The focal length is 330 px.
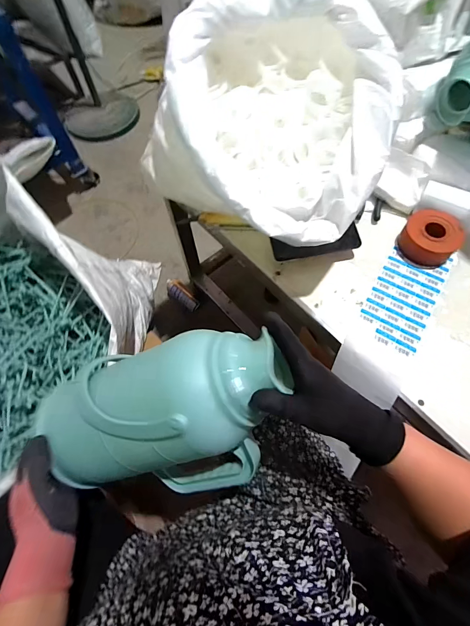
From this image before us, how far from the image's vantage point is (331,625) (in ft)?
0.650

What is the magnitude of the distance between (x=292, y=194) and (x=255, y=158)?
0.102m

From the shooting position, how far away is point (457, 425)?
496mm

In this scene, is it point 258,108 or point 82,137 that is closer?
point 258,108

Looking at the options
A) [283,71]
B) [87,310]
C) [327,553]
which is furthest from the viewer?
[87,310]

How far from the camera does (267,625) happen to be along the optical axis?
0.211 meters

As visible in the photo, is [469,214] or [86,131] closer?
[469,214]

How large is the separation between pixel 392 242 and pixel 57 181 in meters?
1.479

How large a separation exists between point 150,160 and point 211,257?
52.9cm

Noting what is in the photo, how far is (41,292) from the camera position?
838mm

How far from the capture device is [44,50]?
1.625m

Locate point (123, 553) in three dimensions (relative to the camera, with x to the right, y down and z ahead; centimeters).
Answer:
(-16.5, 35.4, 48.2)

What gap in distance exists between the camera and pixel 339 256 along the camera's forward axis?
627 mm

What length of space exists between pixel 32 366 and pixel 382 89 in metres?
0.861

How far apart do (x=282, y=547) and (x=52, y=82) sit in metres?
2.220

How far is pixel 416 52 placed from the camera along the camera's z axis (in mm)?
692

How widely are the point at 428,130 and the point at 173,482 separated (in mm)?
827

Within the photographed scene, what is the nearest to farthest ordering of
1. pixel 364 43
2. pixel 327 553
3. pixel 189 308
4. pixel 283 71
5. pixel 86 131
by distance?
1. pixel 327 553
2. pixel 364 43
3. pixel 283 71
4. pixel 189 308
5. pixel 86 131

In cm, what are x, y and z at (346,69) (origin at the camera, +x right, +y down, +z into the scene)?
(18.8, -41.0, 55.1)

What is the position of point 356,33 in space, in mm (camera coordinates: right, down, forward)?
(172, -397, 464)

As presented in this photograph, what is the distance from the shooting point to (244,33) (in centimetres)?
55.9

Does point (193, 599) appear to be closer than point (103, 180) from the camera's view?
Yes

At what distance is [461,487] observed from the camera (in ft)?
0.994
